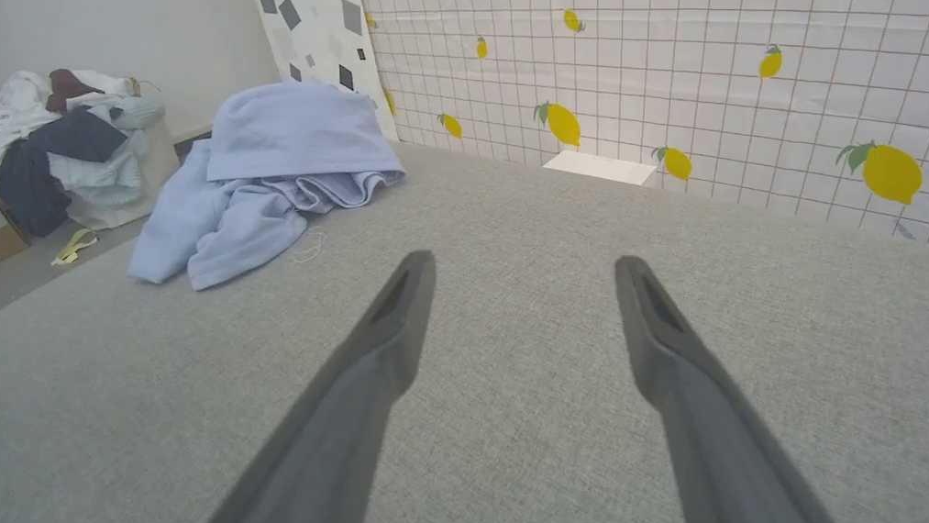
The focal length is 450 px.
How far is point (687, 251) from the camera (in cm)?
31.1
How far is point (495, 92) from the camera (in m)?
1.060
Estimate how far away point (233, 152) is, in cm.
38.9
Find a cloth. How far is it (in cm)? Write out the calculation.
Pixel: (293, 158)
Edges: (137, 244), (371, 107)
Apparent size = √((371 − 137)² + (244 − 107)²) = 271 px
Physical size ≈ 22.8 cm
Depth = focal length × physical size / apparent size = 450 × 22.8 / 271 = 37.9 cm
